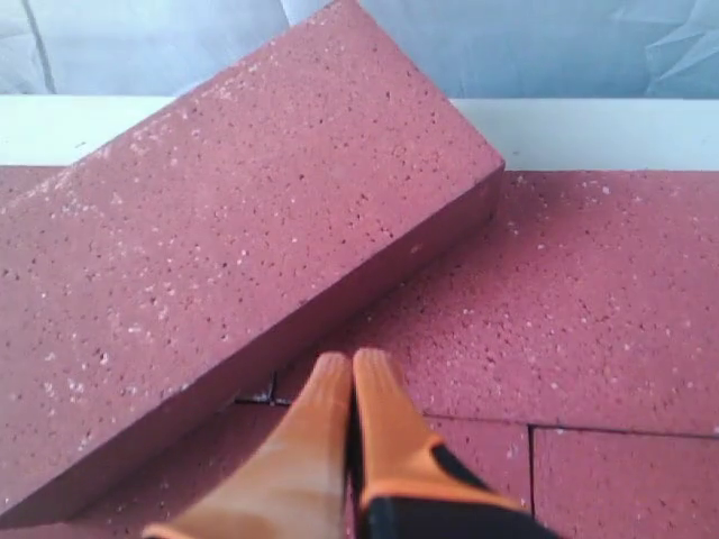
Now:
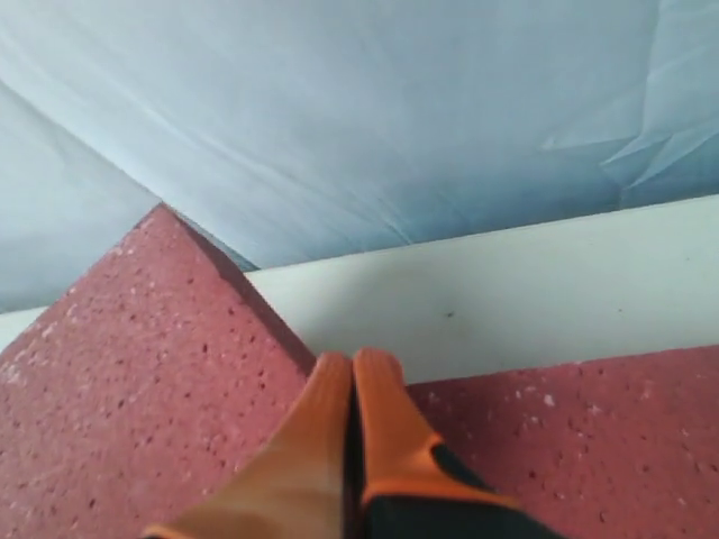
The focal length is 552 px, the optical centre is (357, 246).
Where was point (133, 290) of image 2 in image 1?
[326, 50]
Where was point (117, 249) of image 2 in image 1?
[310, 20]
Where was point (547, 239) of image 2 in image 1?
[599, 103]
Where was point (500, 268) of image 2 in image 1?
[559, 119]
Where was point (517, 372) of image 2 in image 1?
[586, 170]
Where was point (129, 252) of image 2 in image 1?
[321, 23]
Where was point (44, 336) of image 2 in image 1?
[246, 74]
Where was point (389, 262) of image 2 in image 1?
[466, 102]
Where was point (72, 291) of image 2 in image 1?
[272, 43]
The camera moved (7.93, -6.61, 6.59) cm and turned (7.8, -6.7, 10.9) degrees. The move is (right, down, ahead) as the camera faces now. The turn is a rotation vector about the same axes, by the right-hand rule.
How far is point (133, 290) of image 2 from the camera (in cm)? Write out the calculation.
Same point in image 1: (326, 50)
Lens distortion: small
Without the rotation = (326, 50) rotated by (-7.8, 6.7, -10.9) degrees = (362, 134)
Disparity in x = 362 − 133 = 229 px
Pixels from centre = 362 − 357 = 5 px
Depth = (focal length × move right − pixels from centre × move ahead) / disparity = (552 × 7.93 − 5 × 6.59) / 229 = (4377.36 − 32.95) / 229 = 4344.41 / 229 = 19.0 cm
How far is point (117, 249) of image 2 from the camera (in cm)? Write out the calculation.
Same point in image 1: (310, 20)
Lens distortion: small
Without the rotation = (310, 20) rotated by (-7.8, 6.7, -10.9) degrees = (342, 111)
Disparity in x = 342 − 117 = 225 px
Pixels from centre = 342 − 357 = -15 px
Depth = (focal length × move right − pixels from centre × move ahead) / disparity = (552 × 7.93 − (-15) × 6.59) / 225 = (4377.36 − (-98.85)) / 225 = 4476.21 / 225 = 19.9 cm
